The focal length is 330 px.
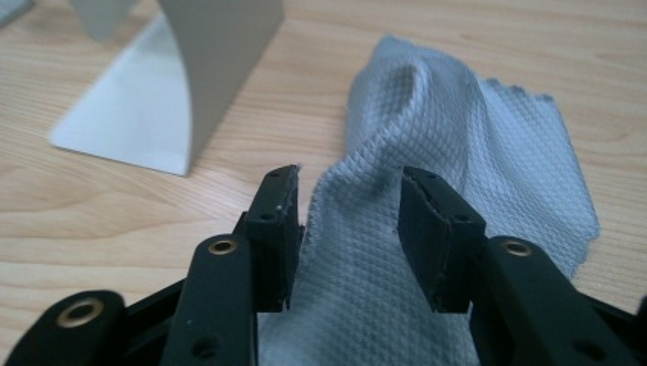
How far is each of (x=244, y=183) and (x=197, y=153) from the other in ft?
0.10

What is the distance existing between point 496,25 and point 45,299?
276 mm

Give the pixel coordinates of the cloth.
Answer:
(457, 130)

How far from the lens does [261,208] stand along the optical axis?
3.08 inches

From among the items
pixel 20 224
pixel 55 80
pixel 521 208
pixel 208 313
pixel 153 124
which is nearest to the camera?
pixel 208 313

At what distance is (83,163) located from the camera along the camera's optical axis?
164 mm

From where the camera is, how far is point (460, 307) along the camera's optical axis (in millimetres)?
76

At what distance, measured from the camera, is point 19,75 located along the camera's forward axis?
0.20m

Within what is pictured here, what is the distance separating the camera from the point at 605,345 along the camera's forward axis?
4.6 centimetres

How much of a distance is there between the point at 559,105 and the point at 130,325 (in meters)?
0.20

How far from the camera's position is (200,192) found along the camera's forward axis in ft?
0.50

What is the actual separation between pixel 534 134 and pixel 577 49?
9.2cm

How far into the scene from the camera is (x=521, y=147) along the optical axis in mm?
146

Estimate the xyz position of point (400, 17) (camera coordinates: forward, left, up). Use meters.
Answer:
(0.220, -0.052, 0.110)

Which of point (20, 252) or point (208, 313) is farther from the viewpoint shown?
point (20, 252)

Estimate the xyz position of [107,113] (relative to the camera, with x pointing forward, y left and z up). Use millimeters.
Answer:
(182, 119, 38)

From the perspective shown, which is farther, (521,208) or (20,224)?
(20,224)

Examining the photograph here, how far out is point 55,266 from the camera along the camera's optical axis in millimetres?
135
